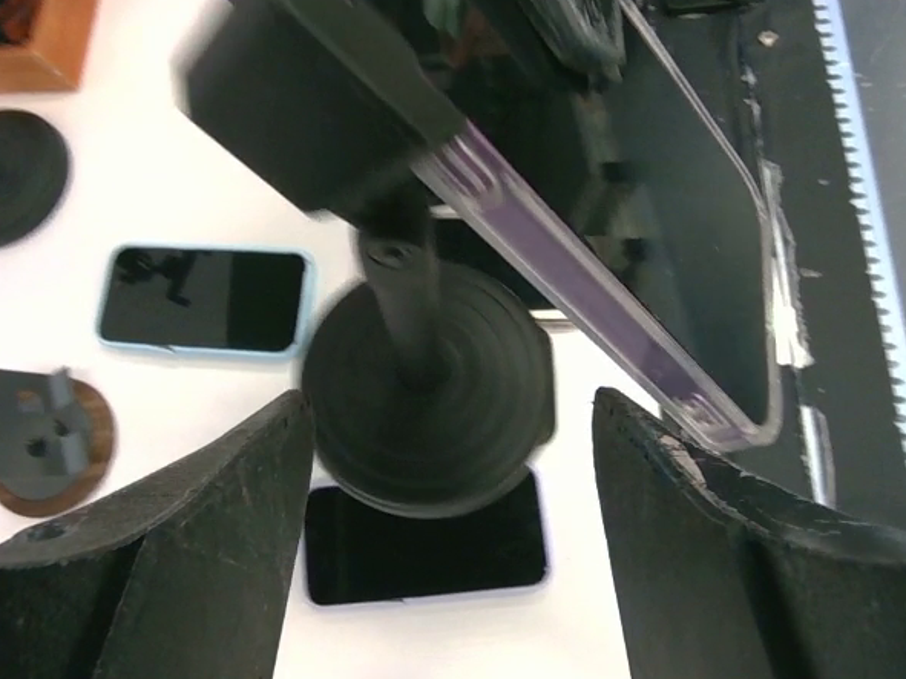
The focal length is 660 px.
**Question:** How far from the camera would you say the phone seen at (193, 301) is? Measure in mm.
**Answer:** 449

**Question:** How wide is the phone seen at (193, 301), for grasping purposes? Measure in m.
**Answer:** 0.073

